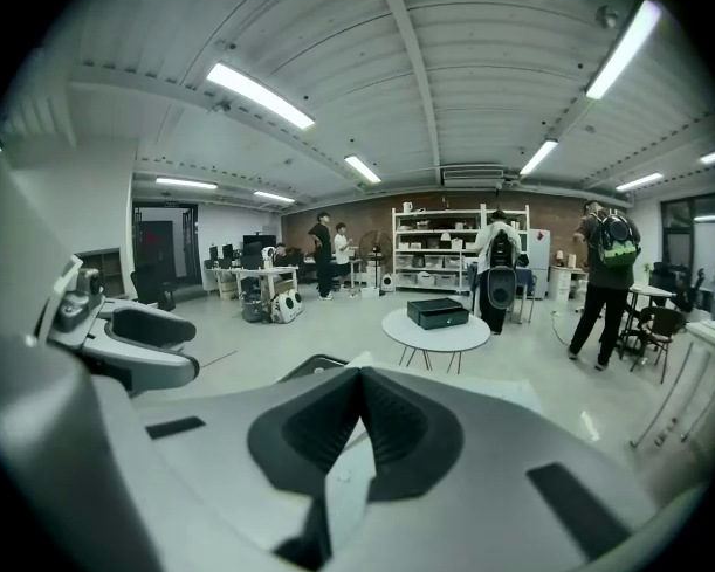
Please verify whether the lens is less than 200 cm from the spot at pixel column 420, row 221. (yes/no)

no

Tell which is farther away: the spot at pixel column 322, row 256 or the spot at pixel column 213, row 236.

The spot at pixel column 213, row 236 is the more distant one.

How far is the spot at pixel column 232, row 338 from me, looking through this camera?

I'd estimate 196 cm.

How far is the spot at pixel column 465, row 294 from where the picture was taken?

Roughly 349 cm from the viewpoint.

